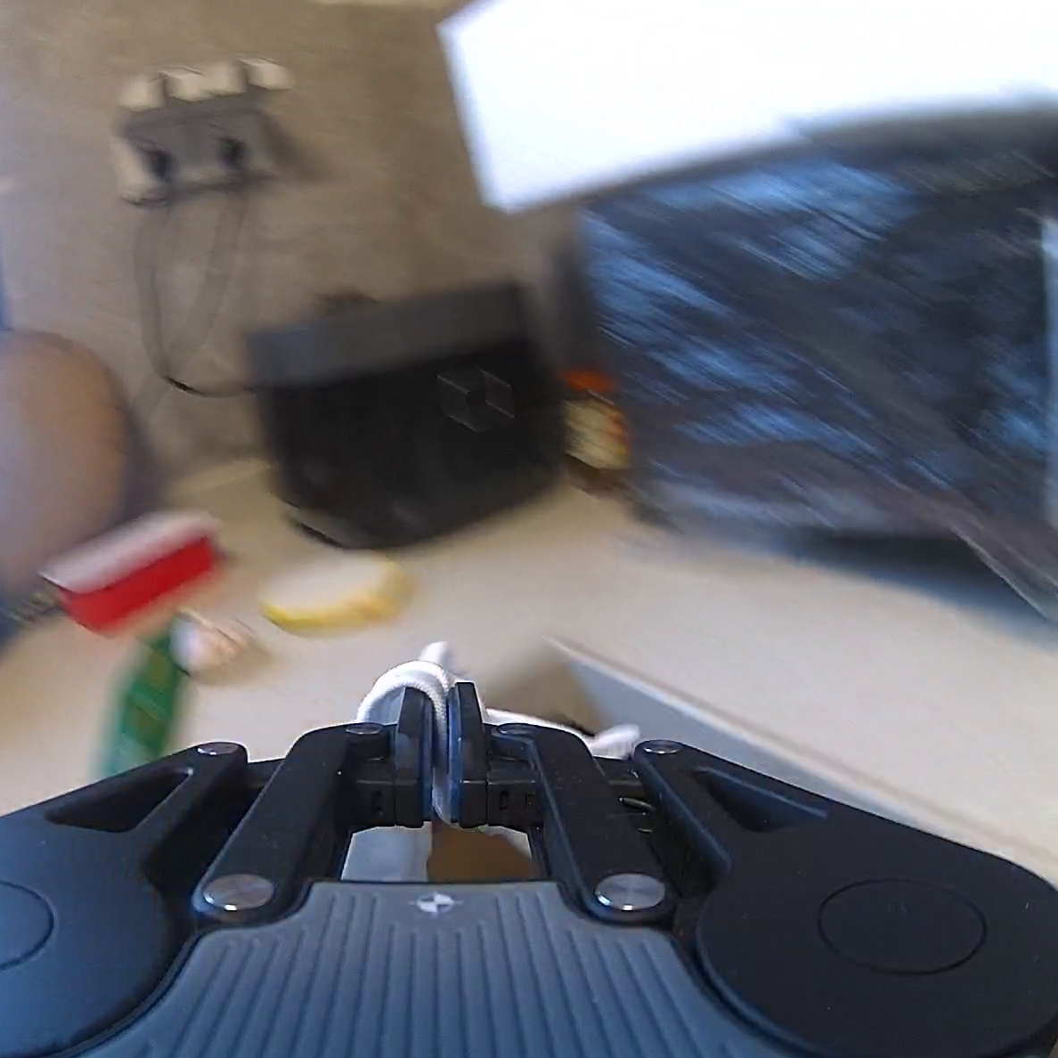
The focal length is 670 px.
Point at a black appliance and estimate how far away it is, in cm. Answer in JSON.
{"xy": [410, 419], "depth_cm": 53.6}
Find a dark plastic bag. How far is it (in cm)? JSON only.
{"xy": [885, 331], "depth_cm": 27.2}
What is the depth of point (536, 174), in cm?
42.1
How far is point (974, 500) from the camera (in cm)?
25.7
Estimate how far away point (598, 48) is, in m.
0.326
